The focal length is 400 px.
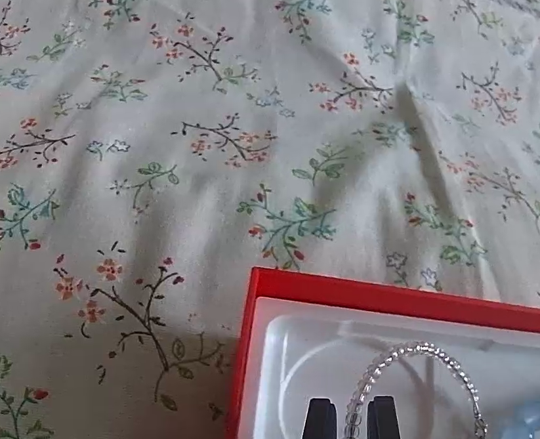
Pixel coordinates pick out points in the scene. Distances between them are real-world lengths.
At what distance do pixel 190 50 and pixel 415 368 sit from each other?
0.262m

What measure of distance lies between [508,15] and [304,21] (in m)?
0.183

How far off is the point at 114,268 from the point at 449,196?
173 mm

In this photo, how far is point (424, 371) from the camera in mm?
153

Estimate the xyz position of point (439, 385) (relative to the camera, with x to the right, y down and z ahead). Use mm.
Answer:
(57, 57, 151)

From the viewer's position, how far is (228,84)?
0.309 meters

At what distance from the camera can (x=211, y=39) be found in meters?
0.324

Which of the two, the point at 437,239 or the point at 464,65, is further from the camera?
the point at 464,65

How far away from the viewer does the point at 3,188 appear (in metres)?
0.214

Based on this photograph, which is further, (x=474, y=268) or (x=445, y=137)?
(x=445, y=137)

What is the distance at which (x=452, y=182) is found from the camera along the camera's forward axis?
0.256 m

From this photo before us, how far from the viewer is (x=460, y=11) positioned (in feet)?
1.130

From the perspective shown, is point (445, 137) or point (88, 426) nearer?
point (88, 426)

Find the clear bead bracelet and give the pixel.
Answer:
[422, 354]

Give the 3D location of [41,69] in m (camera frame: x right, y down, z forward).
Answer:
(-0.159, -0.105, 0.294)

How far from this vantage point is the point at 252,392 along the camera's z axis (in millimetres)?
139

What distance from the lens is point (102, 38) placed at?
1.052 ft
